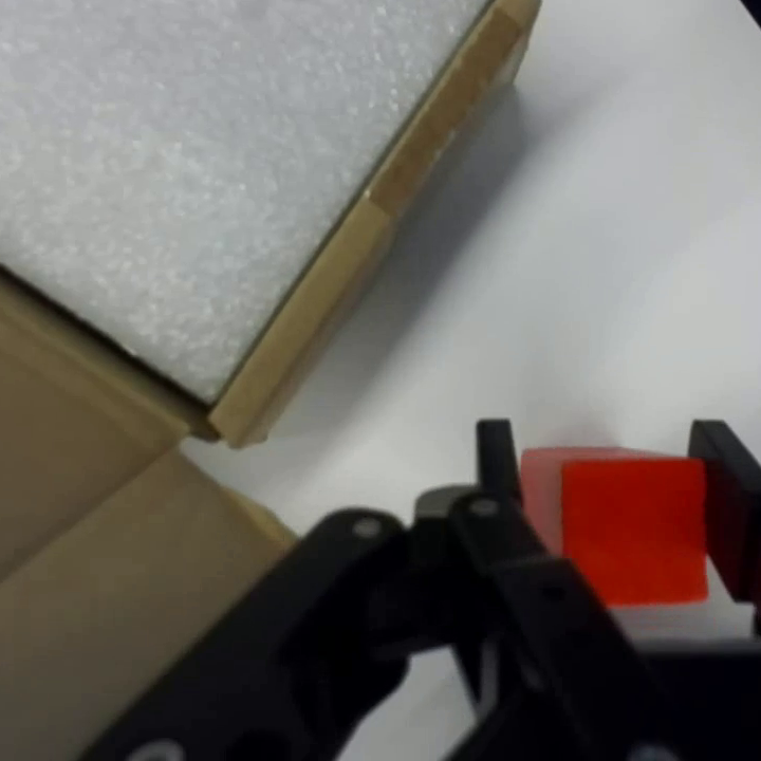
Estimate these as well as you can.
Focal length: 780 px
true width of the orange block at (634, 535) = 1 inch.
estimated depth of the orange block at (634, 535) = 6 inches.
